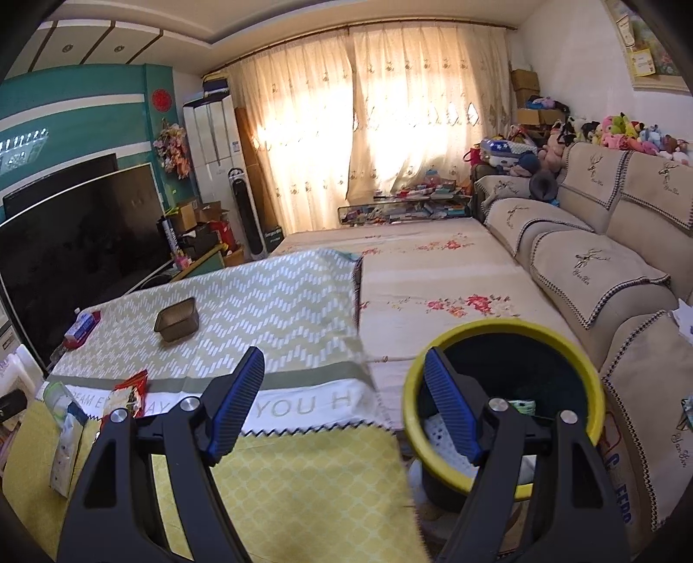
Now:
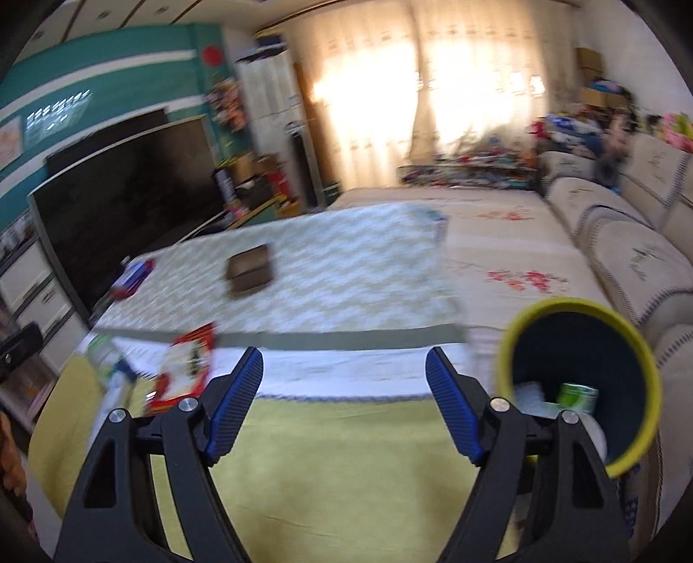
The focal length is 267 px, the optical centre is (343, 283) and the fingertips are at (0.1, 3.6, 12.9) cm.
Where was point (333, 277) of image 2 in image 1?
[248, 325]
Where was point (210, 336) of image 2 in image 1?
[144, 382]
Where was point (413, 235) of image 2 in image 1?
[321, 280]
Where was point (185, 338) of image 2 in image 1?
[124, 384]
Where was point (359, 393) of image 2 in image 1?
[261, 427]
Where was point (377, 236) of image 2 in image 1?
[289, 283]
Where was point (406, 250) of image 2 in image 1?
[313, 295]
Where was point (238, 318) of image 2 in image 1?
[167, 366]
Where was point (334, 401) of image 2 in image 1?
[243, 435]
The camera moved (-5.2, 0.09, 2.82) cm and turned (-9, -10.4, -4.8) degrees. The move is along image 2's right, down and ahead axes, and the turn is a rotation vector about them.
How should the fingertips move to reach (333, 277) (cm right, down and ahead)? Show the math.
Match in image 1: (248, 325)
Lens distortion: too large to triangulate
Depth ≈ 31.6 cm
Right of the camera = (x − centre x) × depth ÷ focal length = (333 − 343) × 31.6 ÷ 267 = -1.2 cm
Down from the camera = (y − centre y) × depth ÷ focal length = (277 − 283) × 31.6 ÷ 267 = -0.7 cm
Offset = (right, down, depth) − fingertips = (-1.2, -0.7, 31.6) − (0.1, 3.6, 12.9) = (-1.3, -4.3, 18.7) cm
Would the fingertips close on that exact spot? no
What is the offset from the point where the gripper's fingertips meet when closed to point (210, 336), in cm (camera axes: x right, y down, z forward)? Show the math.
Match in image 1: (144, 382)
Lens distortion: too large to triangulate
Depth ≈ 25.4 cm
Right of the camera ≈ -14.1 cm
Down from the camera ≈ 5.6 cm
Offset = (right, down, depth) − fingertips = (-14.1, 5.6, 25.4) − (0.1, 3.6, 12.9) = (-14.2, 2.0, 12.5) cm
Would the fingertips close on that exact spot? no
